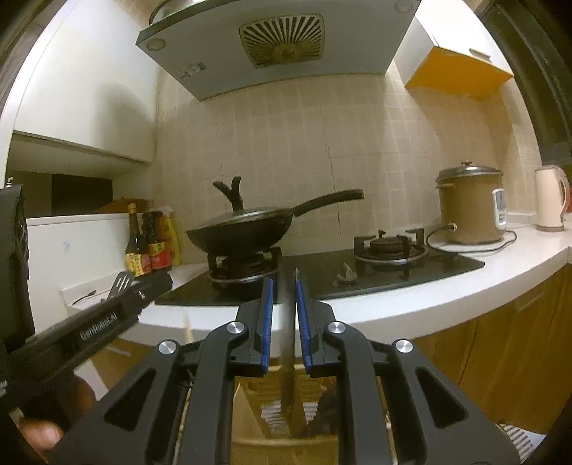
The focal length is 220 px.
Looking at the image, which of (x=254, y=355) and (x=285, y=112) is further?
(x=285, y=112)

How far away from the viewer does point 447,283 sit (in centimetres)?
30.9

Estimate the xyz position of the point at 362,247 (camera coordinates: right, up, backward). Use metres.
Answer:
(0.213, -0.040, -0.577)

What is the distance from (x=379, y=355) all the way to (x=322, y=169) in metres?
0.83

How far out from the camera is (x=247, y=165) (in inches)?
34.08

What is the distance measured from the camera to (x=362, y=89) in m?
0.78

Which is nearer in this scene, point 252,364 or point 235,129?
point 252,364

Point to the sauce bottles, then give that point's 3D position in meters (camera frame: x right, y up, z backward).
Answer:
[153, 247], at (-0.495, -0.054, -0.722)

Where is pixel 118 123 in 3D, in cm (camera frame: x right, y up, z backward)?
(-68.8, 44.9, -63.0)

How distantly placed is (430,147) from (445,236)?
439 mm

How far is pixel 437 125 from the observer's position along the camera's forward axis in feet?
2.45

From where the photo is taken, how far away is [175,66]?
1.842 ft

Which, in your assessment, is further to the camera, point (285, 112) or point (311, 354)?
point (285, 112)

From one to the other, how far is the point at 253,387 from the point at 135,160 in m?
1.02

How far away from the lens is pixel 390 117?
776mm

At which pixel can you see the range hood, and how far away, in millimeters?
[250,50], 612 millimeters

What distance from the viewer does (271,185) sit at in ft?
2.83

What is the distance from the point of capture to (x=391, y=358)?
6.4 cm

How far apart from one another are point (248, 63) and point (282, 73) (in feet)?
0.53
